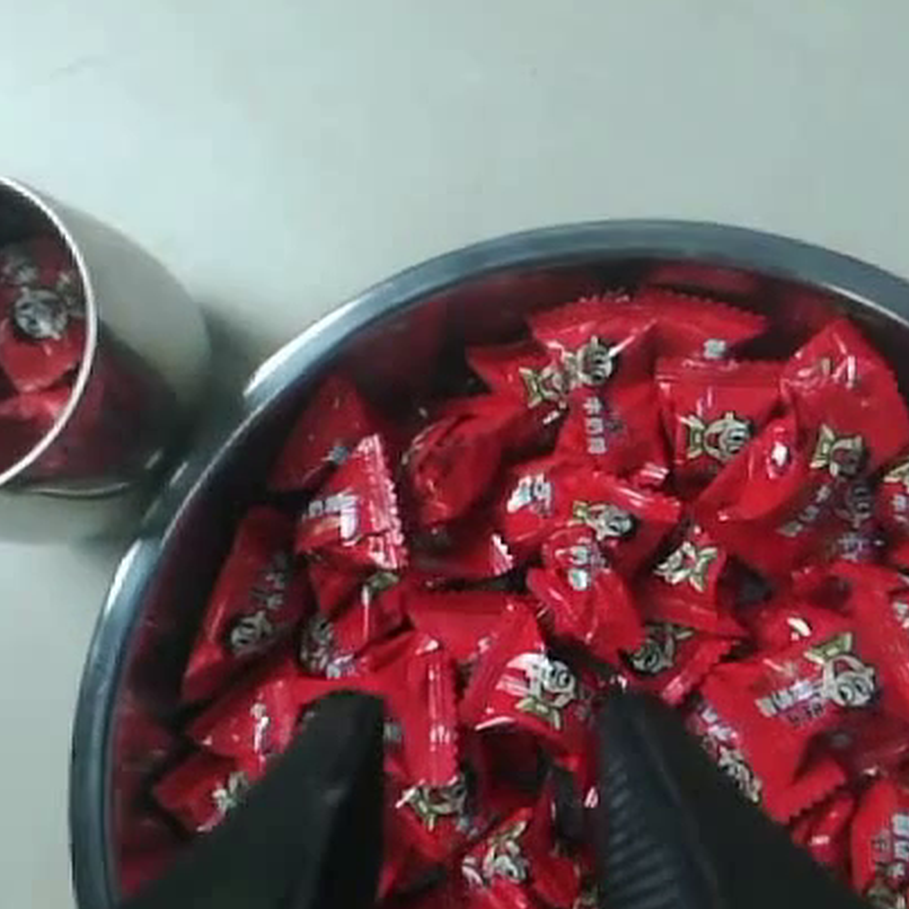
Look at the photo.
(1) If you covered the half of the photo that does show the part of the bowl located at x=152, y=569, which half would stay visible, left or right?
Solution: right
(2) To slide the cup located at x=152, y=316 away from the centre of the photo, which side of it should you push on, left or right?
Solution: right
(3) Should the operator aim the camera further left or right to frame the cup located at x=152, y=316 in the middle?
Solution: left
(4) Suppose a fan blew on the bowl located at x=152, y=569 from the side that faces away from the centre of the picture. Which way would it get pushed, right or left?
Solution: right
